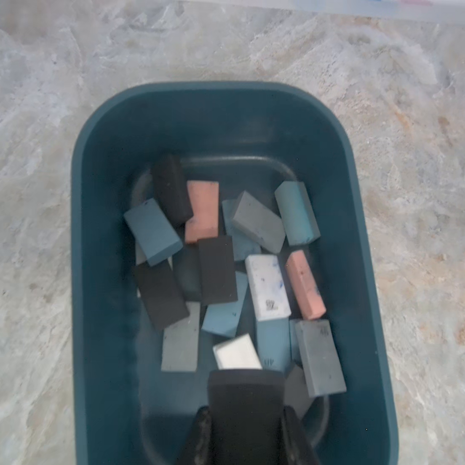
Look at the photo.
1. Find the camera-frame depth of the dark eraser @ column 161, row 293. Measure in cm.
19.0 centimeters.
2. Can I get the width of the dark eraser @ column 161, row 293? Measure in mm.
25 millimeters.
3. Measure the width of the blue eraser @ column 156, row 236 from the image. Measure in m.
0.024 meters.
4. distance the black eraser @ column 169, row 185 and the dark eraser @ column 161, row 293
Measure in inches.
2.9 inches.
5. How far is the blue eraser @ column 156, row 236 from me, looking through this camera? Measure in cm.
19.1 centimeters.
